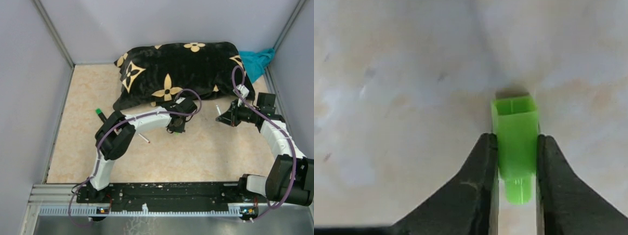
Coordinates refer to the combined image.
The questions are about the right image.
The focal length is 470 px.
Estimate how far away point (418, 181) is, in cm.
16.3
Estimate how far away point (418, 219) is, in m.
0.083
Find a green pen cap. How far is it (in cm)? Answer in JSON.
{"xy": [515, 123], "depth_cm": 14.1}
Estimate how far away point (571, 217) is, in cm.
8.4
